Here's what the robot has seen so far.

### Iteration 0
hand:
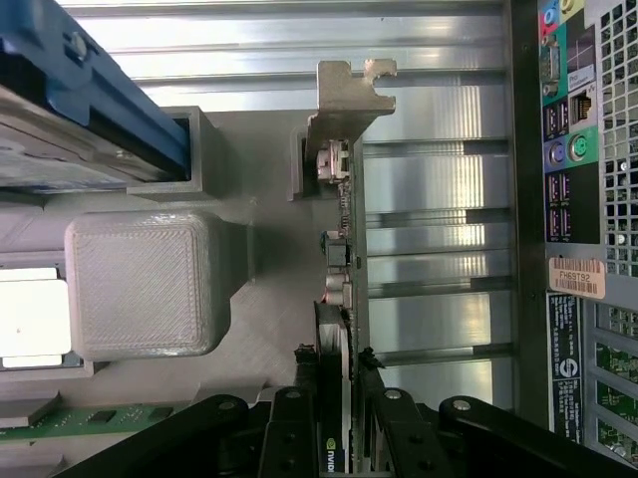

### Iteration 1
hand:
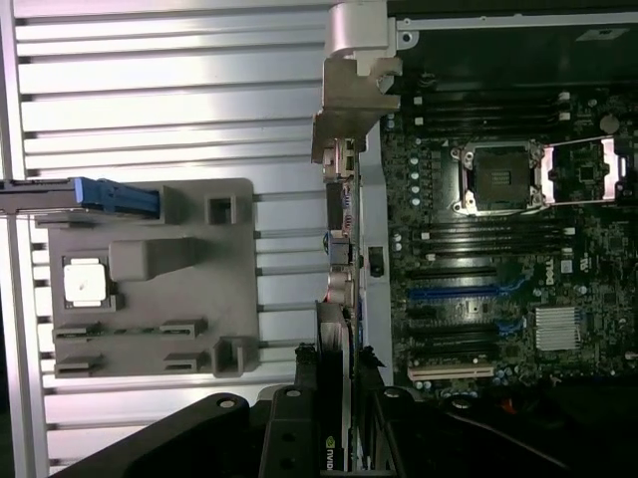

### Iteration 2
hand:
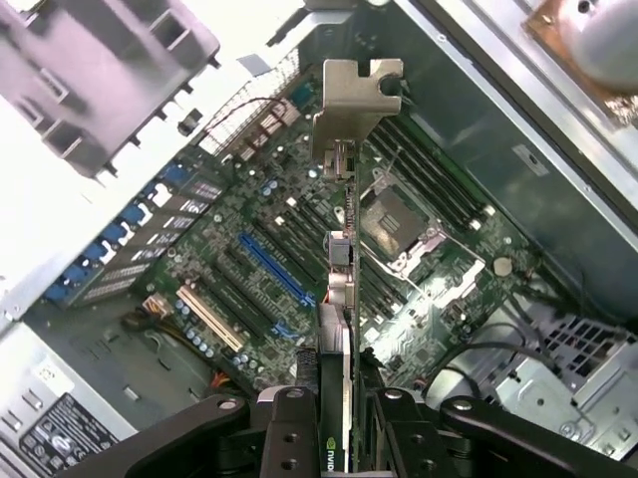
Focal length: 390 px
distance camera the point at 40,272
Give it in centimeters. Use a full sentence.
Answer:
Relative to the camera, the point at 40,272 sits at a depth of 25.4 cm.
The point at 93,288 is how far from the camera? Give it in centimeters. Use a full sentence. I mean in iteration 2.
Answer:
The point at 93,288 has a depth from the camera of 31.1 cm.
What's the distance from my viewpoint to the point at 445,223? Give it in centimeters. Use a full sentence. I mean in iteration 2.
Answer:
Seen from the camera, the point at 445,223 lies at a depth of 40.3 cm.
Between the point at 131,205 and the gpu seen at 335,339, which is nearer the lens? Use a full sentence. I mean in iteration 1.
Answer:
Of the gpu seen at 335,339 and the point at 131,205, nearest the camera position is the gpu seen at 335,339.
